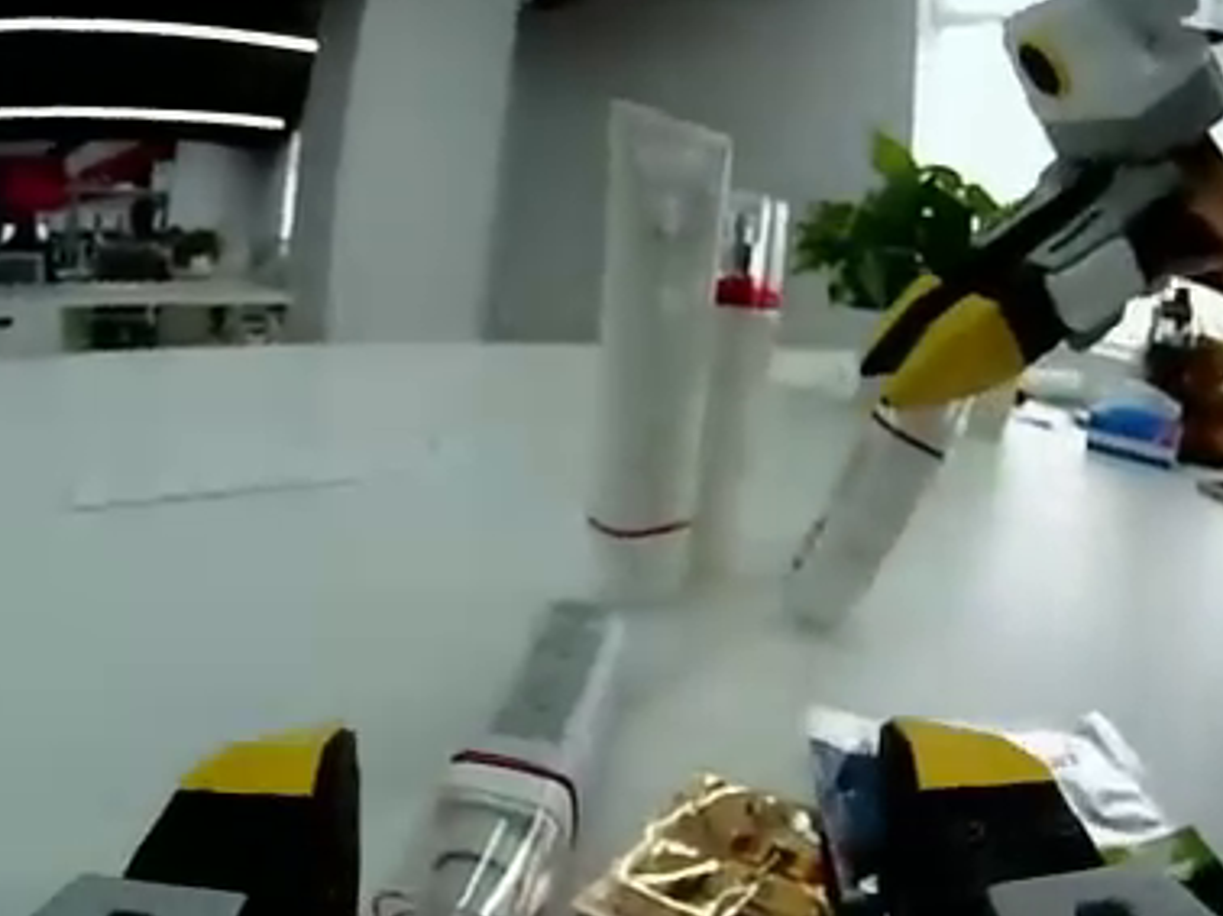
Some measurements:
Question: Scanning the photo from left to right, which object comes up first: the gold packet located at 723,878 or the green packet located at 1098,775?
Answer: the gold packet

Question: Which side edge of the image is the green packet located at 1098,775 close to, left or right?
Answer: right

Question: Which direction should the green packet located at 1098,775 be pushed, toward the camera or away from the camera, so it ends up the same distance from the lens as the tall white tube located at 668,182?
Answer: away from the camera

